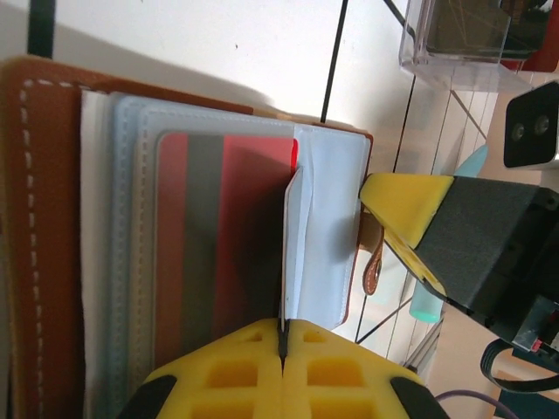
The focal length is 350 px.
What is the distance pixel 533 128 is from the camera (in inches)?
7.25

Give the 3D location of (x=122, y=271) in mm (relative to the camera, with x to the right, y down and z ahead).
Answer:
(-31, 12, 69)

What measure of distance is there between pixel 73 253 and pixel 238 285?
0.045 meters

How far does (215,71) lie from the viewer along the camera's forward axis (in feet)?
0.300

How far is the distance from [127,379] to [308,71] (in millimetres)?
110

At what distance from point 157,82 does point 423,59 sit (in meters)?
0.168

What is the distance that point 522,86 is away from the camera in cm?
21.6

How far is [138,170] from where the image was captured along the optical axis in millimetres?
66

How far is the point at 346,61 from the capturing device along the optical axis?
14.3cm

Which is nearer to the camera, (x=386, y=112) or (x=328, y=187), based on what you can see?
(x=328, y=187)

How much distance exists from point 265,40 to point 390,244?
133mm

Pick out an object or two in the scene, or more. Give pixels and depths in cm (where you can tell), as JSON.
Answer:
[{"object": "clear plastic rack", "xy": [463, 35]}, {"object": "red card", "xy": [236, 227], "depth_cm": 9.2}]

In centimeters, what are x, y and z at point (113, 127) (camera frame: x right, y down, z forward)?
(-2.9, -1.5, 6.1)

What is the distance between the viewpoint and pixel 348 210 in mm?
163

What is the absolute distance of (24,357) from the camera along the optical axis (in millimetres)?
62

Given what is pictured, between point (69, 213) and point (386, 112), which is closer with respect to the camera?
point (69, 213)

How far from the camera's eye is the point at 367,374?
65mm

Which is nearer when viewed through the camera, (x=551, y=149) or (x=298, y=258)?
(x=298, y=258)
